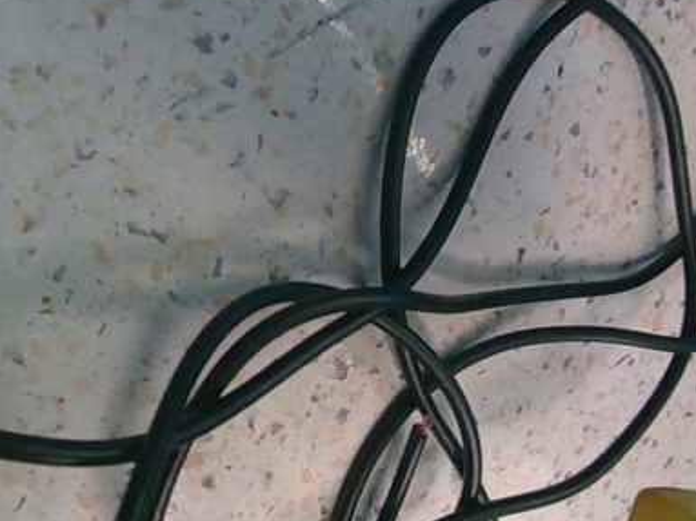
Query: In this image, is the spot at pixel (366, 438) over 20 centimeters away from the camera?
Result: No.
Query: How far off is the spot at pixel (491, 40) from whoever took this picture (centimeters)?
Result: Roughly 12.4 centimeters.
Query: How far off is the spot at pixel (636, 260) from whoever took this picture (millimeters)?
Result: Roughly 168 millimeters.
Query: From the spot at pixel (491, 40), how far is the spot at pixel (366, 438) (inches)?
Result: Roughly 2.9 inches.
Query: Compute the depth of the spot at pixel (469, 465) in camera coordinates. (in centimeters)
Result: Roughly 14.8 centimeters.
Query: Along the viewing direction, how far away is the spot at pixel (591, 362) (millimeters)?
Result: Roughly 168 millimeters.
